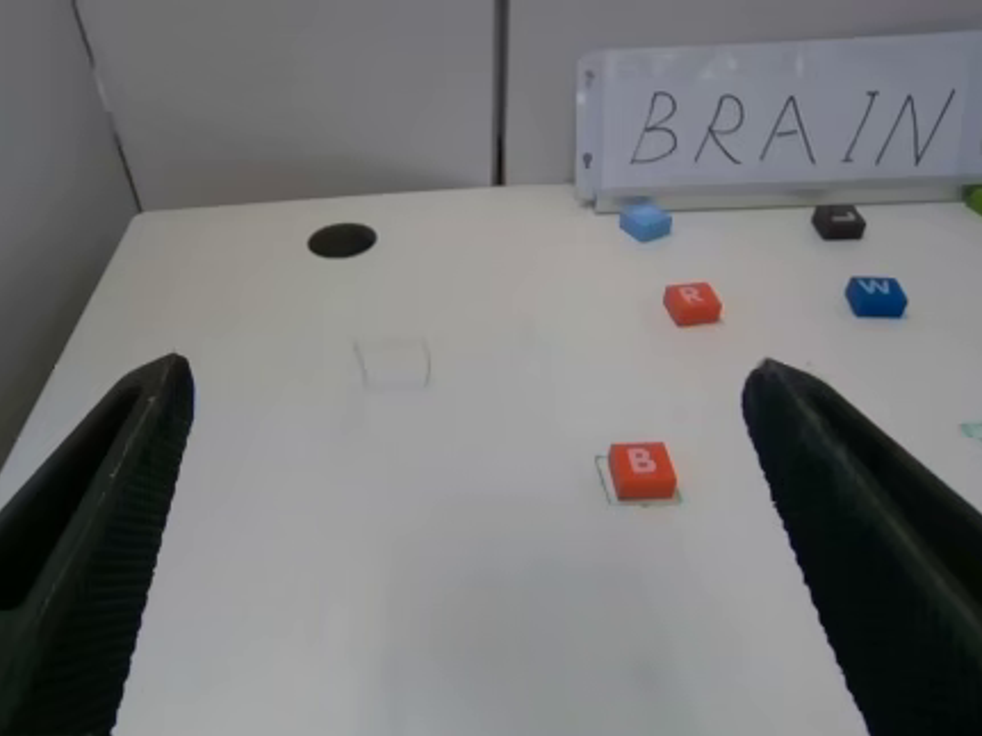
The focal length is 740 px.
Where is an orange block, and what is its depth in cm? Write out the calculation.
Location: (643, 477)
Endpoints: (612, 474), (673, 469)
Size in pixels = √((673 - 612)² + (474 - 469)²) = 61 px
Physical size ≈ 3.3 cm
Depth = focal length · physical size / size in pixels = 740 · 3.3 / 61 = 40.0 cm
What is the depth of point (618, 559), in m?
0.37
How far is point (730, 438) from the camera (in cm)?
43.1
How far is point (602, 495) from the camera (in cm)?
40.5
